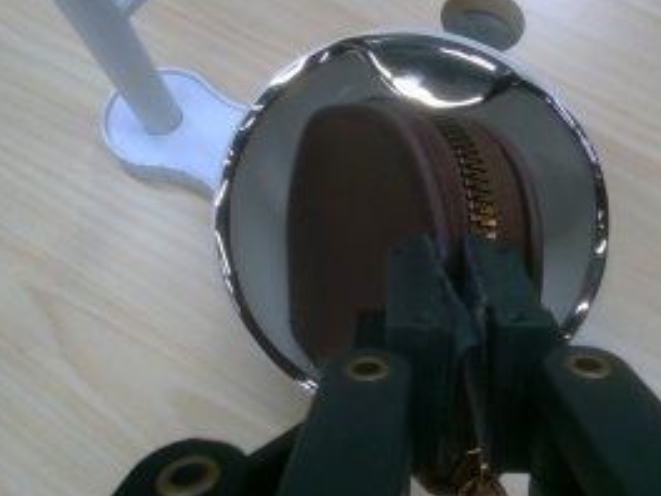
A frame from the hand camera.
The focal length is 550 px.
hey which is further back, pixel <63, 199> or pixel <98, 422>
Tell me briefly. That's pixel <63, 199>.
Pixel <614, 8> is how far from the camera? [centimetres] A rough figure will do. Tell me briefly. Approximately 31 cm.
Which sits in front relative to the camera, pixel <599, 239> or pixel <63, 279>? Tell me briefly. The nearer one is pixel <599, 239>.
